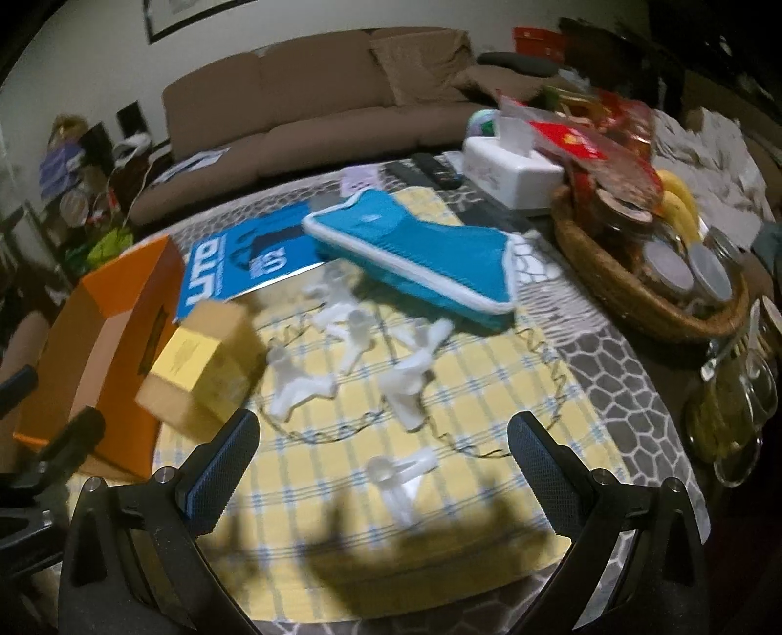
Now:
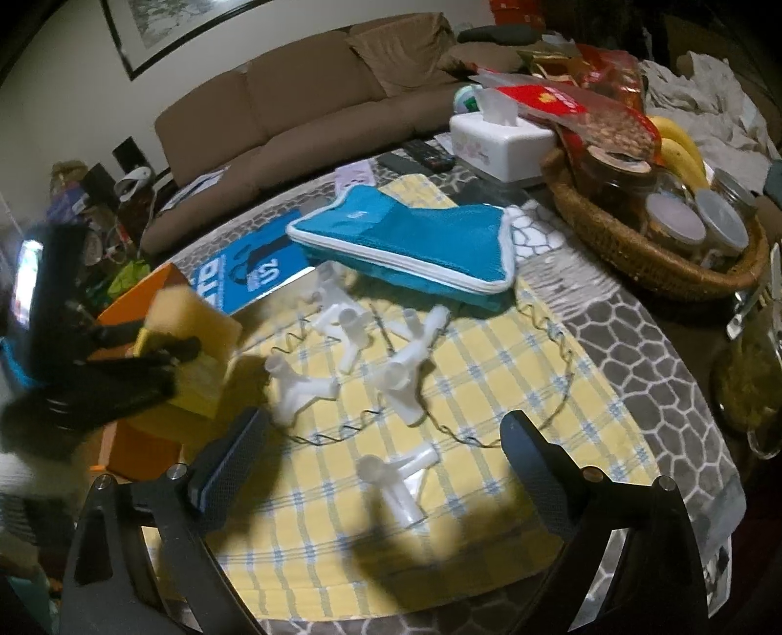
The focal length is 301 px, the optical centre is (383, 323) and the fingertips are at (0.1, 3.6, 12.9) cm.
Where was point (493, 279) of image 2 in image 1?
[499, 300]
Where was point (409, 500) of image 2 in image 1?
[407, 503]
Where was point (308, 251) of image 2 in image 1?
[320, 246]
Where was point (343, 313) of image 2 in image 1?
[353, 313]
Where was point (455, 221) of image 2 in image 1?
[465, 240]
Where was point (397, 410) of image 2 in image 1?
[398, 415]
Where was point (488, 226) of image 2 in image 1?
[494, 249]
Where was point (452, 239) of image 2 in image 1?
[463, 256]
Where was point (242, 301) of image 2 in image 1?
[242, 286]
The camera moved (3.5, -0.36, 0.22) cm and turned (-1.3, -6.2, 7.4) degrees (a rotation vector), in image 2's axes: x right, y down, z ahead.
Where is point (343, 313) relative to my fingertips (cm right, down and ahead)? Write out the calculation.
Same point in image 1: (353, 313)
Lens distortion: small
Corrected for the turn = (353, 313) rotated by (1.3, 6.2, -7.4) degrees = (384, 308)
Parallax in x = 384 − 343 = 41 px
Pixels from centre = 384 − 383 = 1 px
Depth = (focal length × move right − pixels from centre × move ahead) / parallax = (301 × 3.5 − 1 × 0.22) / 41 = (1053.5 − 0.22) / 41 = 1053.28 / 41 = 25.7 cm
Right of the camera = (x − centre x) × depth / focal length = (343 − 383) × 25.7 / 301 = -3.4 cm
Down from the camera = (y − centre y) × depth / focal length = (313 − 323) × 25.7 / 301 = -0.9 cm
From the fingertips = (right, down, depth) − fingertips = (-3.4, -0.9, 25.7) − (0.1, 3.6, 12.9) = (-3.5, -4.5, 12.8) cm
Is that point where the fingertips would close? no
